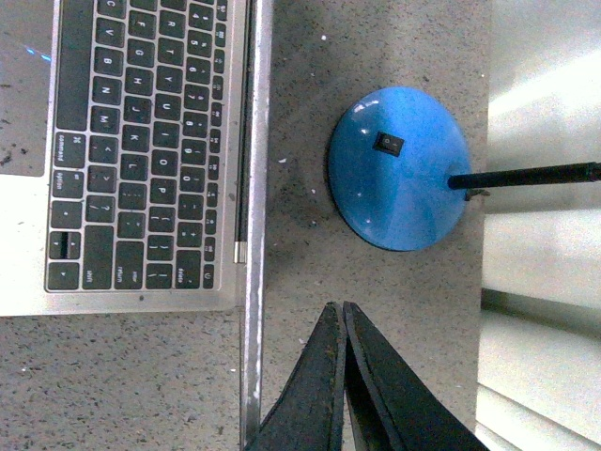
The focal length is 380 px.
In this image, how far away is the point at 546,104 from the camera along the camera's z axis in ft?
1.01

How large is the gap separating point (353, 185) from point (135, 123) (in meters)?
0.16

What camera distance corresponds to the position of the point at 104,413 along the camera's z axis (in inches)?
9.58

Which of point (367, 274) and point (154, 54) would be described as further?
point (367, 274)

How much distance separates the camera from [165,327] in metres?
0.26

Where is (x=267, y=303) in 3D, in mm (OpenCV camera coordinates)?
(-26, 55, 283)

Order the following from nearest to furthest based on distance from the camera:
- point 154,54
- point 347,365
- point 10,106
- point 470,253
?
1. point 347,365
2. point 10,106
3. point 154,54
4. point 470,253

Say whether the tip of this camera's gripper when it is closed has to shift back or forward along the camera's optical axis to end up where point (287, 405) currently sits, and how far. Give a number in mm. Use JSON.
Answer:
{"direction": "back", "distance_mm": 37}

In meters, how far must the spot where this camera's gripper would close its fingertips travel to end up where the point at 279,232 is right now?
0.19

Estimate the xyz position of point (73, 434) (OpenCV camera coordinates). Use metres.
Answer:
(-0.146, 0.131, 0.237)

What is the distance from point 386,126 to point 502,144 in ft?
0.46

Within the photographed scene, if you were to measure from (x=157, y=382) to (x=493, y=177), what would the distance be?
0.910 ft

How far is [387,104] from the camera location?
0.30 m

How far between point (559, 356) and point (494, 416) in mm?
89

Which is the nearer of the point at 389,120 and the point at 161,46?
the point at 161,46

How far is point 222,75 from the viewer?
0.872 feet

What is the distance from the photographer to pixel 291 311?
290mm

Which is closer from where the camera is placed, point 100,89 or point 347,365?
point 347,365

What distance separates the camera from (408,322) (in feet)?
1.08

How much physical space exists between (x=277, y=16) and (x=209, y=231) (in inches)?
6.87

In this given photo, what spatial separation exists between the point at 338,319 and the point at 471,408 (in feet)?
1.11

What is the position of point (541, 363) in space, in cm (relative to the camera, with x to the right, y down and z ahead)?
(19.5, 10.8, 30.0)

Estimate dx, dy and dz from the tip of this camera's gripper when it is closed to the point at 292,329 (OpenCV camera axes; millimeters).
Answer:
(-15, 55, 190)

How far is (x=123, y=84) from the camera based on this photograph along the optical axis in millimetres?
242

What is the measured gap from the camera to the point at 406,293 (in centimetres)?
32.9

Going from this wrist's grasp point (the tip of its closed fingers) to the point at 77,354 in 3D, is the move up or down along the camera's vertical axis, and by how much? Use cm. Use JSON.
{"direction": "down", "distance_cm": 5.8}

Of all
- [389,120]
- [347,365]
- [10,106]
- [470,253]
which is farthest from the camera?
[470,253]
